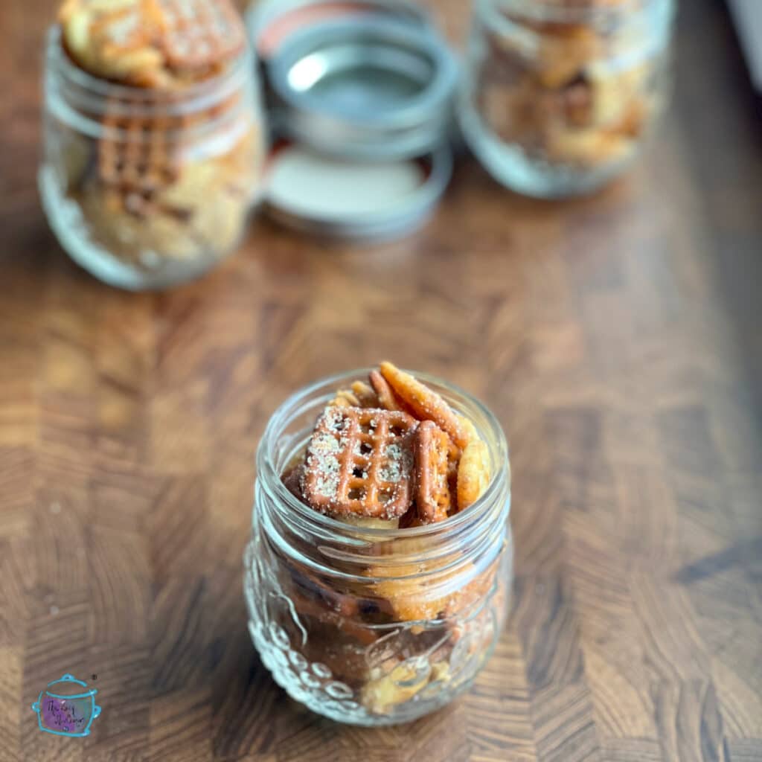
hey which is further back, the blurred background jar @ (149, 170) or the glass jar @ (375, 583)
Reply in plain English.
The blurred background jar is further.

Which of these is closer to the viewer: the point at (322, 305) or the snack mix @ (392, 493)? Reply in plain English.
Going with the snack mix @ (392, 493).

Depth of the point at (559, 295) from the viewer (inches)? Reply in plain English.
Somewhere near 24.5 inches.

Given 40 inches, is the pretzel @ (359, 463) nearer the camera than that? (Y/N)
Y

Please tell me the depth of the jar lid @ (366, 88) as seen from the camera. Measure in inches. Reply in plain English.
Maybe 27.5 inches.

